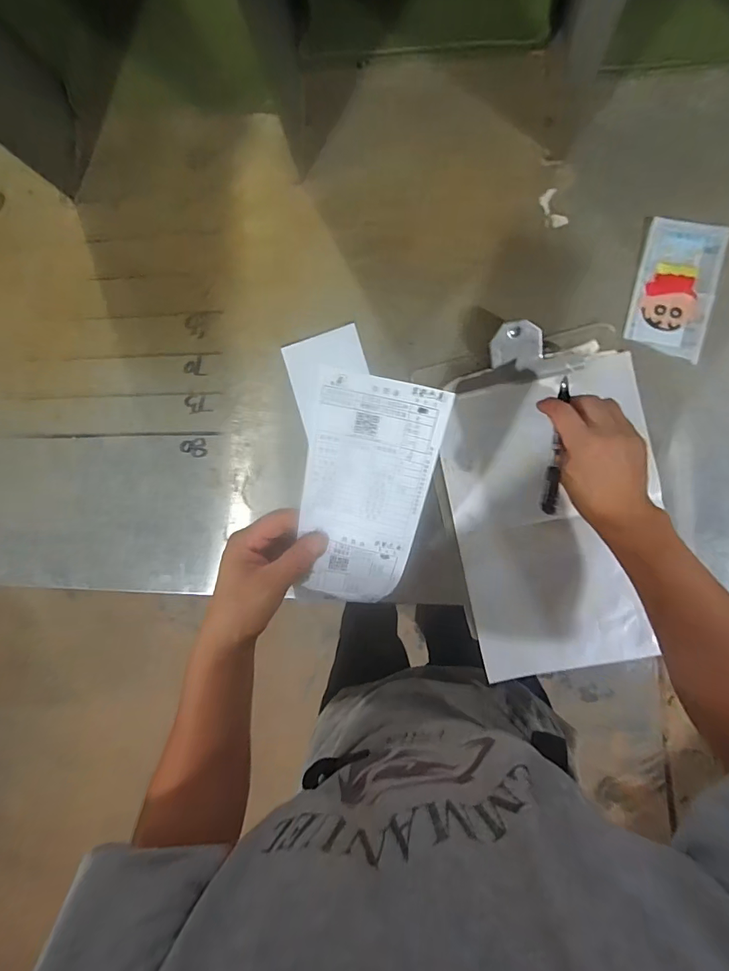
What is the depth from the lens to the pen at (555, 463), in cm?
43.3
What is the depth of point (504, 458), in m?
0.466
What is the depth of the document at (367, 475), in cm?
34.4
